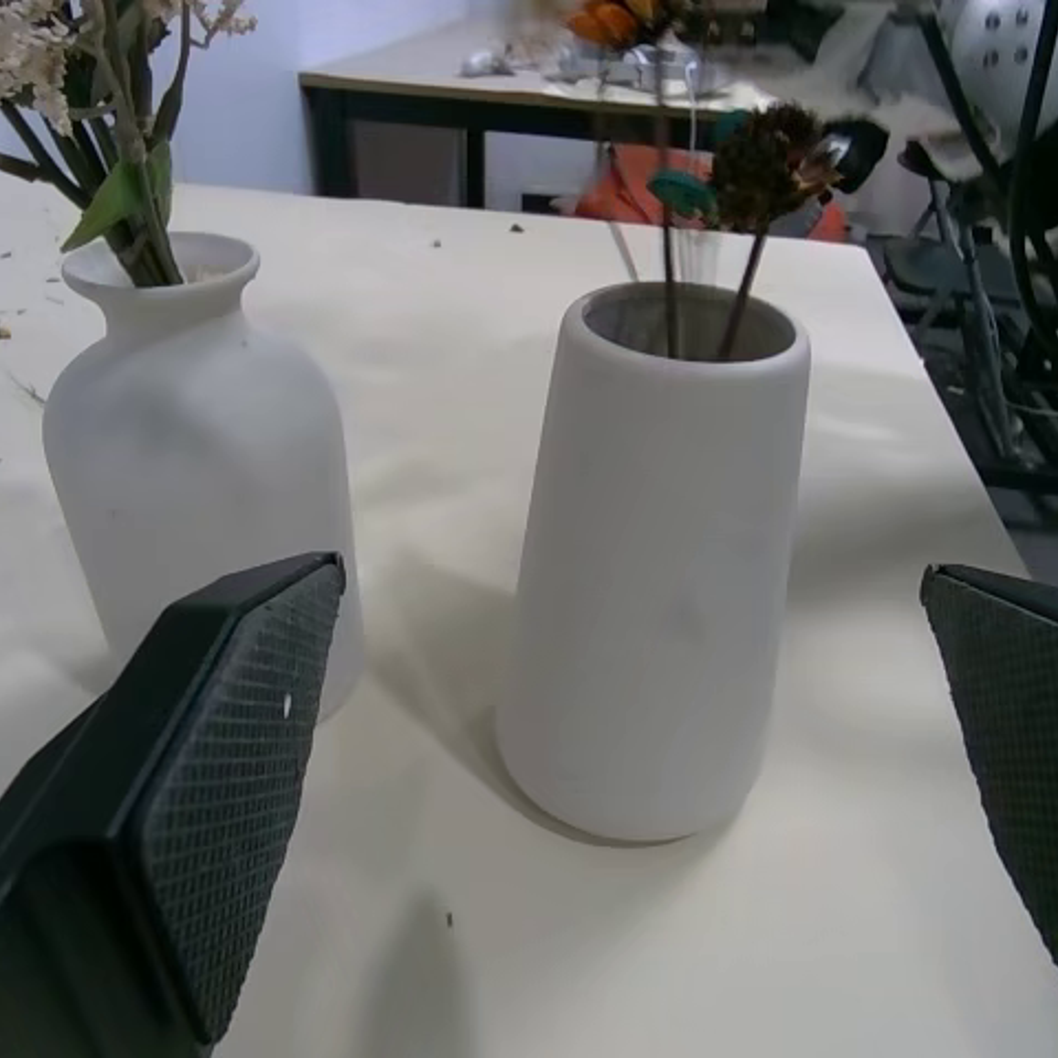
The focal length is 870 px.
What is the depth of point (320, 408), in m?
0.233
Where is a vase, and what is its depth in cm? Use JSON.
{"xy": [660, 527], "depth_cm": 19.3}
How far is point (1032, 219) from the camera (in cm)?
34.2
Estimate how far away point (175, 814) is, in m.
0.061
